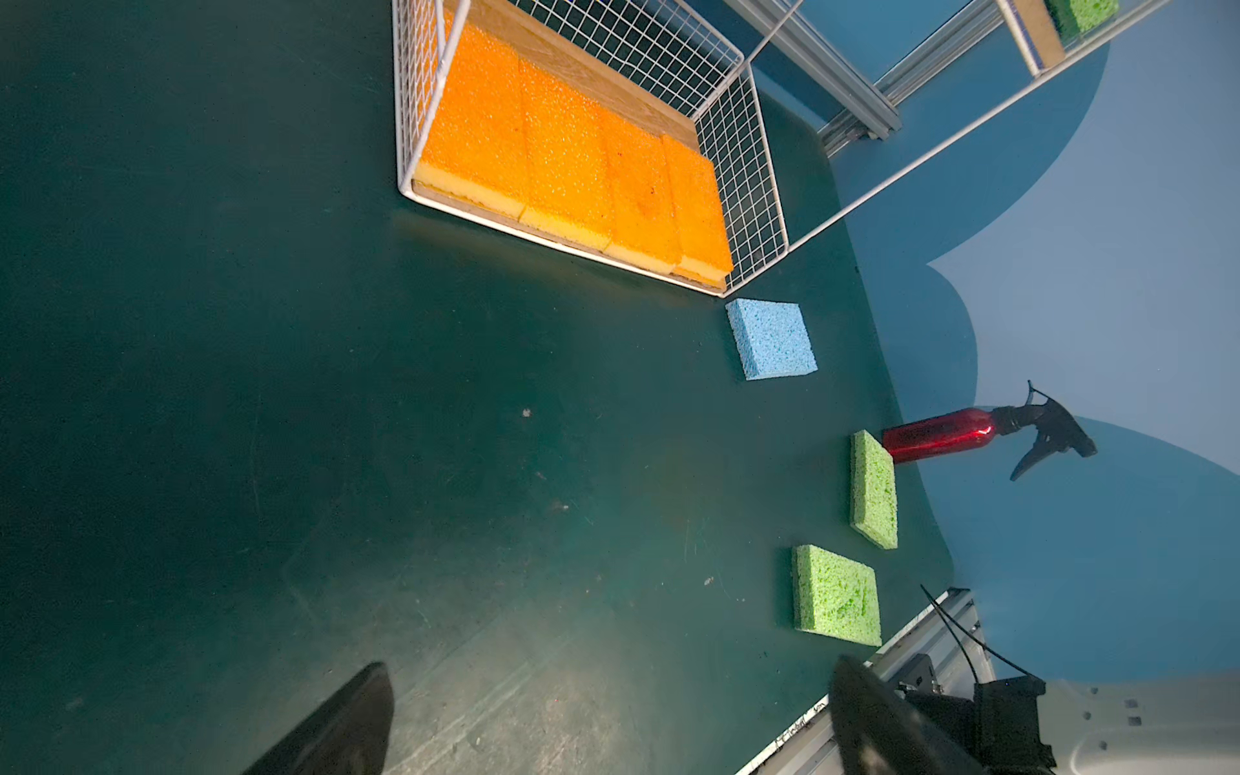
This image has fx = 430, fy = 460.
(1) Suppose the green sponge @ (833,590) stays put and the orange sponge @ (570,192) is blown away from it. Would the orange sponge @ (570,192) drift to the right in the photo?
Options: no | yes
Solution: no
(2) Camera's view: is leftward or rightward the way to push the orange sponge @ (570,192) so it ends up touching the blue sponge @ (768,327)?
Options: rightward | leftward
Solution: rightward
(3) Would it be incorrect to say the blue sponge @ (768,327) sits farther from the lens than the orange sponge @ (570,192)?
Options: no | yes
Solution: no
